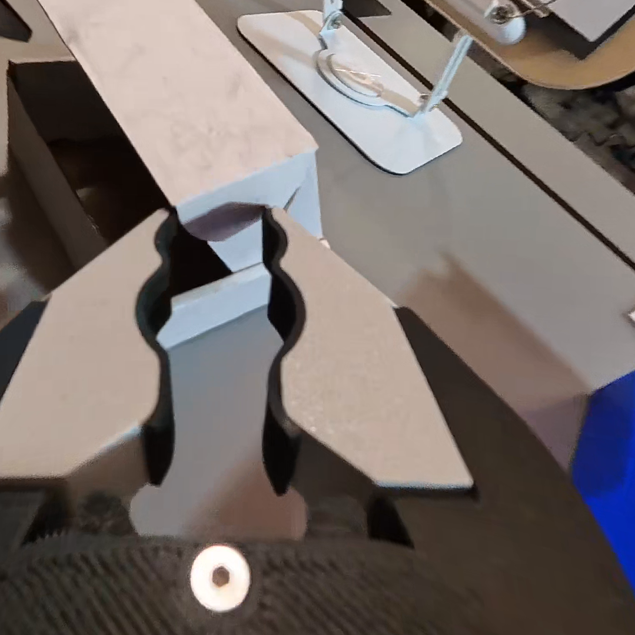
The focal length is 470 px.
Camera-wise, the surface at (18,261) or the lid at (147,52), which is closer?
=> The lid at (147,52), it seems.
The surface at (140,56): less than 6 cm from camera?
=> No
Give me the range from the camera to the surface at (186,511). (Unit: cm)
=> I'd say 20 cm.
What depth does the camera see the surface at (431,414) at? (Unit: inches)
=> About 3 in.
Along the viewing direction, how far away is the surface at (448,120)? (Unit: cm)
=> Estimated at 52 cm.
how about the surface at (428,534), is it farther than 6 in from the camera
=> No
